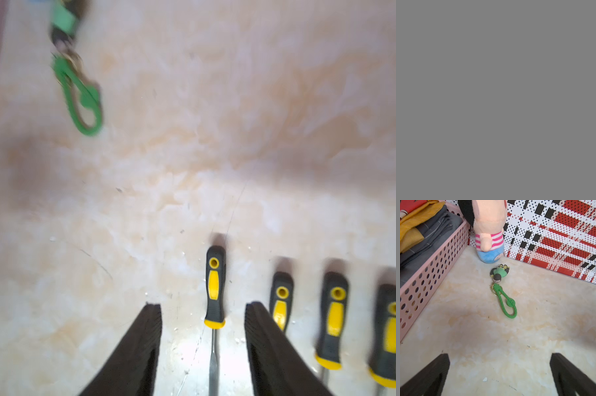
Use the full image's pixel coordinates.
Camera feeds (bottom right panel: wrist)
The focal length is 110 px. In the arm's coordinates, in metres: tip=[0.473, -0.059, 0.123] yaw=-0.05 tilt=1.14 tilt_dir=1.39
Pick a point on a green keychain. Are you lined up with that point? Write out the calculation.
Green keychain: at (504, 298)
Spot straight below the gripper: (481, 372)
Offset right in the image ≈ 0.044 m
Offset up in the image ≈ 0.146 m
Image right, in the arm's axes = (cos(yaw), sin(yaw)) = (cos(-0.05), sin(-0.05)) = (0.999, -0.050)
Image up, in the arm's axes = (-sin(yaw), cos(yaw)) = (0.050, 0.999)
Move = offset right × image right + offset up × image up = 0.044 × (0.999, -0.050) + 0.146 × (0.050, 0.999) = (0.051, 0.144) m
New position = tip + move = (0.473, -0.059) + (0.051, 0.144) = (0.524, 0.085) m
Distance to move = √(0.051² + 0.144²) = 0.153 m
Lined up (within 0.02 m)? 0.153 ≥ 0.02, so no
